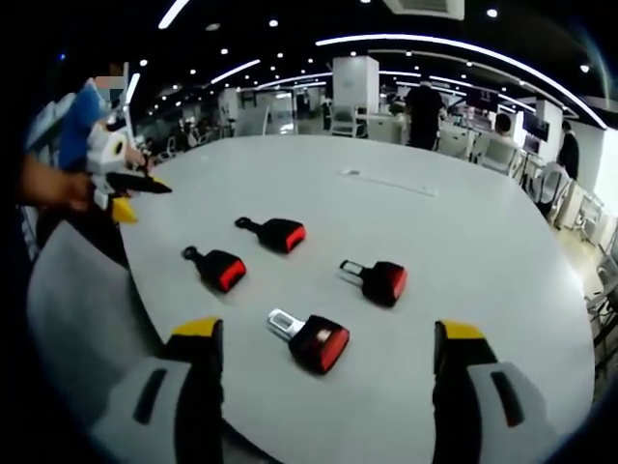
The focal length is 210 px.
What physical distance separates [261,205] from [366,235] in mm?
251

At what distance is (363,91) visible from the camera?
3682 mm

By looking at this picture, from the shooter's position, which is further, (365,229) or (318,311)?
(365,229)

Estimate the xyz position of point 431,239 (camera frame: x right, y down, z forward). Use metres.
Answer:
(0.206, 0.007, 0.334)

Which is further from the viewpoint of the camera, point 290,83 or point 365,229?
point 290,83

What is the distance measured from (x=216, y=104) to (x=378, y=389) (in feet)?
21.857

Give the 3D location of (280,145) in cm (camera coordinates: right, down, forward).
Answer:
(-21.0, -49.6, 104.2)

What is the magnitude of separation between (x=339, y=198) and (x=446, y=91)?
588.2 centimetres

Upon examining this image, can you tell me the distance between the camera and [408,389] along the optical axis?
14.5cm

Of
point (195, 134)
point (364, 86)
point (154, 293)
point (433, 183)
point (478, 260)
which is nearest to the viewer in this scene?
point (154, 293)

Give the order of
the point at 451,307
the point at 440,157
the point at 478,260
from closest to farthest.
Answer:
the point at 451,307 < the point at 478,260 < the point at 440,157

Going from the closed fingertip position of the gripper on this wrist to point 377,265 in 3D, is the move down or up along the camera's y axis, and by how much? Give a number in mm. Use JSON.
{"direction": "up", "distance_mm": 23}

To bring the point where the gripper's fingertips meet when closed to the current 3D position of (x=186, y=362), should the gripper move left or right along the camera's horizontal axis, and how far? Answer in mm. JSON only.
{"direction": "left", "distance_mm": 59}

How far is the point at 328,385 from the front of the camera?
0.159 m

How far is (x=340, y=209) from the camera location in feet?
1.402

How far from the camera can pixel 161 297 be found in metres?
0.240

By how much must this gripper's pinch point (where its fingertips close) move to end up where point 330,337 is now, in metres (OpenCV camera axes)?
(0.007, 0.034, 0.048)

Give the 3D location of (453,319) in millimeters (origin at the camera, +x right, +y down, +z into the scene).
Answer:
(172, 108, 203)

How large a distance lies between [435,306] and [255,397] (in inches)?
9.26

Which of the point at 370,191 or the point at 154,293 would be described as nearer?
the point at 154,293

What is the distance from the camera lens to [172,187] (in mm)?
662

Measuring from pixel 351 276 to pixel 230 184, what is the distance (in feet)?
1.676

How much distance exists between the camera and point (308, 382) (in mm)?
162

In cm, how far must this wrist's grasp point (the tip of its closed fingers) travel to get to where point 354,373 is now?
9.2

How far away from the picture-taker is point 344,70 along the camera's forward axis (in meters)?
3.617

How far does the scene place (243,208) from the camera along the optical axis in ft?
1.479

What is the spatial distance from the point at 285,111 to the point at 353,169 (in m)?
5.741
